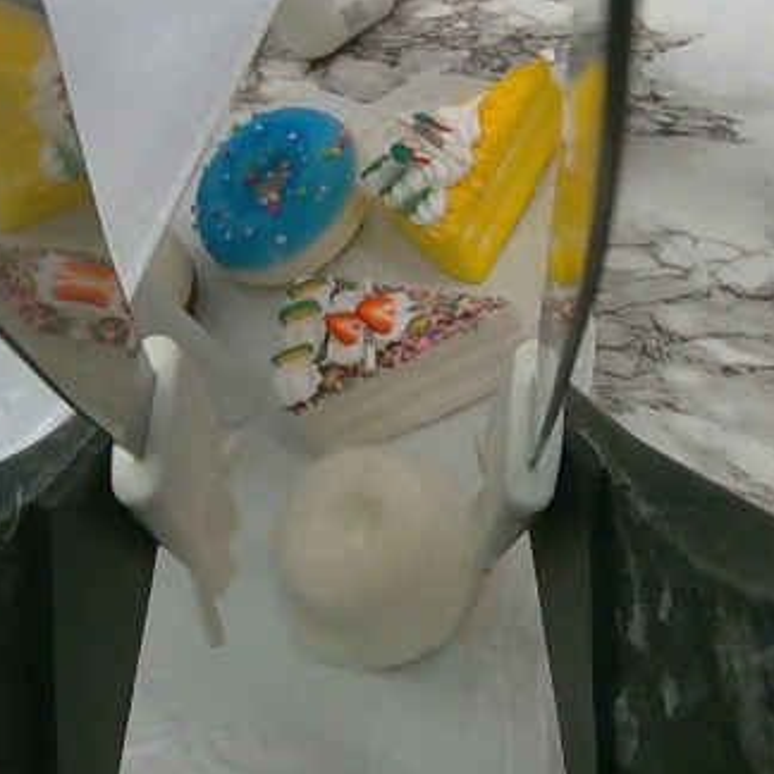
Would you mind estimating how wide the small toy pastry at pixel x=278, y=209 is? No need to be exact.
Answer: 6 centimeters
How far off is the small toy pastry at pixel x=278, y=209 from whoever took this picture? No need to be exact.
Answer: 32 centimeters
